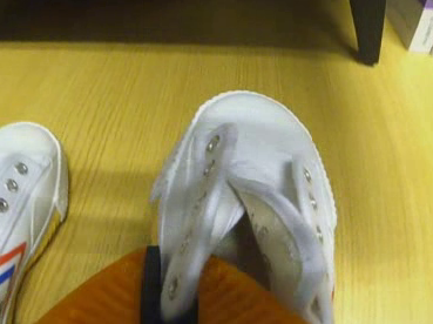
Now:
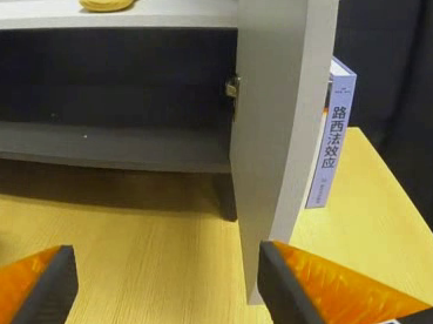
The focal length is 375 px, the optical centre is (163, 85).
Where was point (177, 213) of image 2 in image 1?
[290, 51]
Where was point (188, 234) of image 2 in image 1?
[313, 84]
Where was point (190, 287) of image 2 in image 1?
[337, 168]
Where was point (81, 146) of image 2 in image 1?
out of view
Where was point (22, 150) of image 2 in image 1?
out of view
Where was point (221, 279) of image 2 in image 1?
[377, 155]
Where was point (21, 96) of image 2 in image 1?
out of view
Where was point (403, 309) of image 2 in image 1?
on the gripper
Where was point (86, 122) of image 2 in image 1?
out of view
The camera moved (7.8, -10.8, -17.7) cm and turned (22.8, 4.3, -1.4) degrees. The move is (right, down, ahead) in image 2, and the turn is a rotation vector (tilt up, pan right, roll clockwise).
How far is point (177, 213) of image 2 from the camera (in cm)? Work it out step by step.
In image 1: (290, 51)
Lens distortion: too large to triangulate
Depth by eye: about 53.2 cm
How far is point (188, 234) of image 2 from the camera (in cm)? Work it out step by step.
In image 1: (313, 84)
Lens distortion: too large to triangulate
Depth by eye: about 48.8 cm
